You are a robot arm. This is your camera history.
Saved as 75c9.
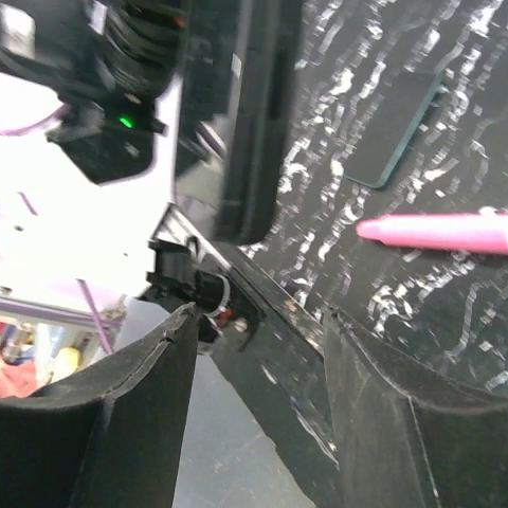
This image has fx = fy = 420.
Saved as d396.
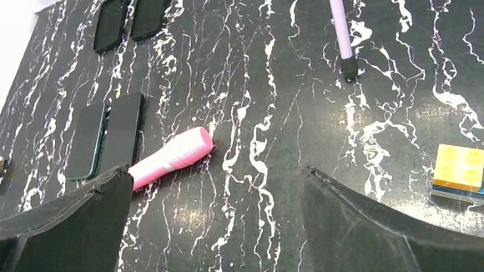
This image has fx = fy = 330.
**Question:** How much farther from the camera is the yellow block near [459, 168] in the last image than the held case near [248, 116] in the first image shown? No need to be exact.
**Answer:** 14 cm

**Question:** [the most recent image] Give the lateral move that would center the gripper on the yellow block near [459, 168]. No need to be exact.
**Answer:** right: 20 cm

